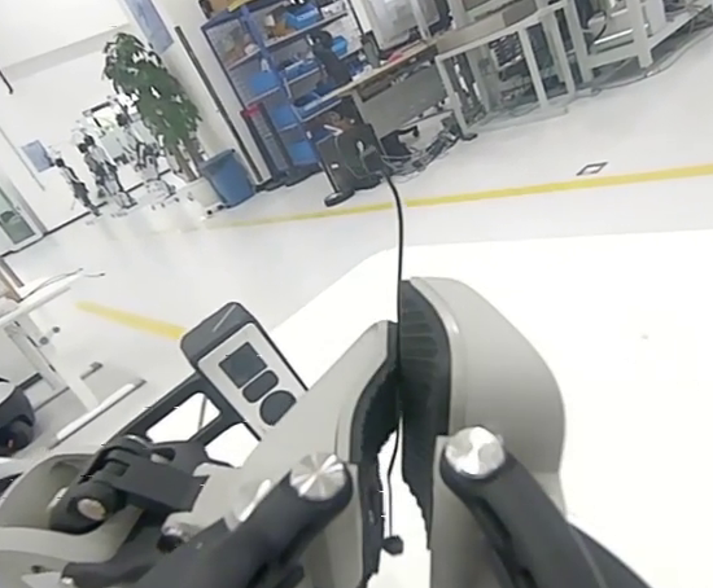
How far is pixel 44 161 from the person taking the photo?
652.6 cm

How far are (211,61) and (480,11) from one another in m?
2.251

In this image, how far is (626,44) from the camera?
3648 mm

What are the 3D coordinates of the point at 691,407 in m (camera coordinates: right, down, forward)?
(0.226, 0.077, 0.368)

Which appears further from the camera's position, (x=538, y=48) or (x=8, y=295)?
(x=538, y=48)

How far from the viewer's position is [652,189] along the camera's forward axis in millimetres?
2190

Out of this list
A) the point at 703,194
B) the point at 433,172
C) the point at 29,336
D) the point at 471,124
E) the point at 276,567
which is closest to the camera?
the point at 276,567

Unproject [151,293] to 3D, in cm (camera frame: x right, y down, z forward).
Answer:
(-147.5, 0.7, 432.1)

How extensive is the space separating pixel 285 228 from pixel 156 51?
2.405 metres

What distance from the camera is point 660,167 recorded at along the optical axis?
2330 millimetres

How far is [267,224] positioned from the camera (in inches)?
180.43

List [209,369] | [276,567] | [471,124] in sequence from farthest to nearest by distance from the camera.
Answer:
1. [471,124]
2. [209,369]
3. [276,567]

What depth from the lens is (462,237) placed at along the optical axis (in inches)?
104.80

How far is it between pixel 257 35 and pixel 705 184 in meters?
3.695

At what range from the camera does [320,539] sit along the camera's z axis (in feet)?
0.256

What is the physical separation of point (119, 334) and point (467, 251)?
3.492 m

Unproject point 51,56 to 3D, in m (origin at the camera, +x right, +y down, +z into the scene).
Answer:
(-3.219, -2.519, 6.506)

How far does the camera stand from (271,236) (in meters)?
4.260

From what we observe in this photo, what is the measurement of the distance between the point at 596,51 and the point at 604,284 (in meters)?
3.878

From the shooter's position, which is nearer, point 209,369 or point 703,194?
point 209,369

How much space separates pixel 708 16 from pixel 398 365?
16.018ft

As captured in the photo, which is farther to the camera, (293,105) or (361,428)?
(293,105)

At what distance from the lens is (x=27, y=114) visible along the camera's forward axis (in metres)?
6.448
